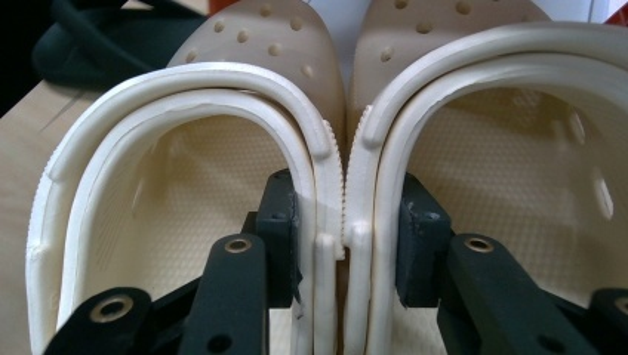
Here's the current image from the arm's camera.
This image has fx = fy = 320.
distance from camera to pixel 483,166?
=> 6.1 in.
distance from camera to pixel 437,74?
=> 3.2 in.
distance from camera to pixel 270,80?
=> 3.4 in.
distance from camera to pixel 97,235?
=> 4.2 in.
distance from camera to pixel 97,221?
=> 4.1 in.
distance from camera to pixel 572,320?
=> 2.4 in.
